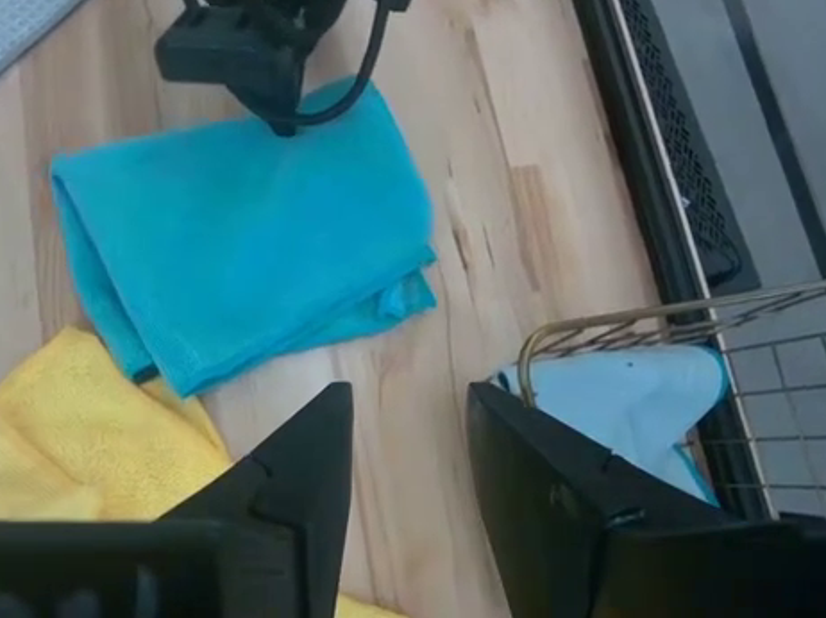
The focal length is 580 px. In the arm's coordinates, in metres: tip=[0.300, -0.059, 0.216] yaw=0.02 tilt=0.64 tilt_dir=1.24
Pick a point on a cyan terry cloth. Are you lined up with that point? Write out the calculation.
Cyan terry cloth: at (247, 234)
Spot straight below the gripper: (272, 429)
Gap right in the picture ≈ -0.020 m
Gap up in the picture ≈ 0.108 m
Picture right, in the arm's axes = (cos(yaw), sin(yaw)) = (cos(0.02), sin(0.02)) = (1.000, 0.020)
Picture up, in the arm's axes = (-sin(yaw), cos(yaw)) = (-0.020, 1.000)
Move = gap right · picture right + gap up · picture up = -0.020 · (1.000, 0.020) + 0.108 · (-0.020, 1.000) = (-0.022, 0.108) m
Goal = tip + move = (0.300, -0.059) + (-0.022, 0.108) = (0.278, 0.049) m
Length of the move = √((-0.022)² + 0.108²) = 0.110 m
Lined up (within 0.02 m)? 0.110 ≥ 0.02, so no
